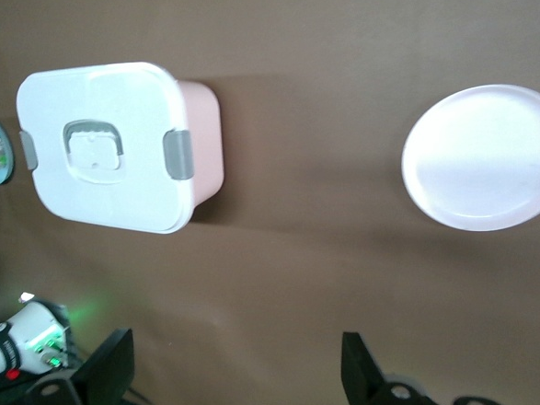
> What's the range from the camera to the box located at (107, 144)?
0.519 m
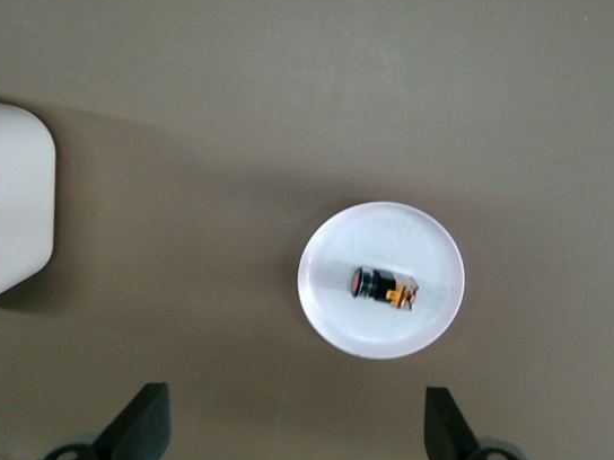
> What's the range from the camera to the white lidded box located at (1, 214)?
0.415 m
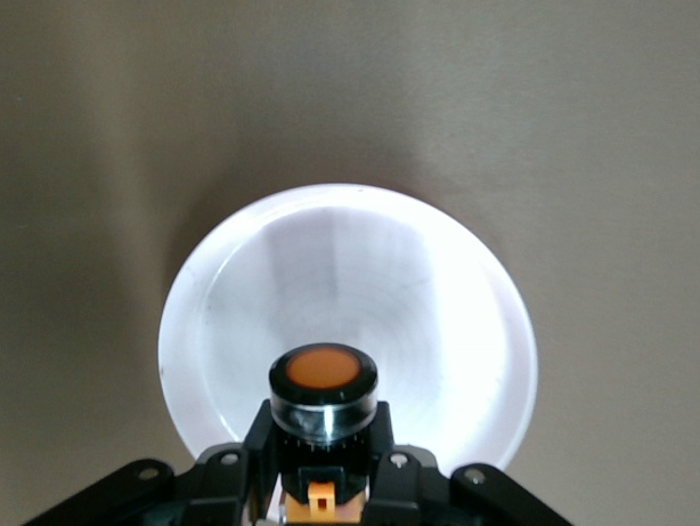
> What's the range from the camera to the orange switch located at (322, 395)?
0.125 m
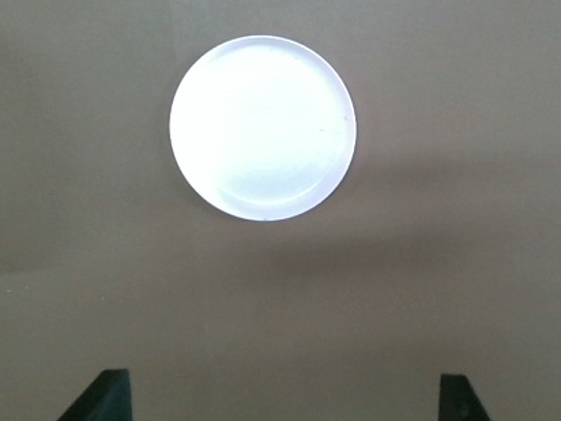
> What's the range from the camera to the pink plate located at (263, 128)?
0.541 m
